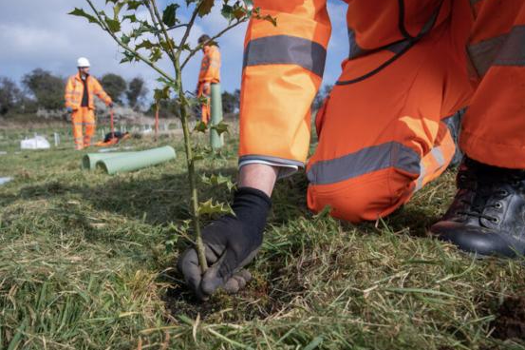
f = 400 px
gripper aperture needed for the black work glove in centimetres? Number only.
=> 10.1
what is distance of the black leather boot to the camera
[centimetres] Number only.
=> 77.0
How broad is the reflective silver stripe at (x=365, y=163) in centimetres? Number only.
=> 5.4
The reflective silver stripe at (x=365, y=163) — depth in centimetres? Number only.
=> 91.5
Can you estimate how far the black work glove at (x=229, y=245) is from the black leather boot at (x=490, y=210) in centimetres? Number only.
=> 50.7
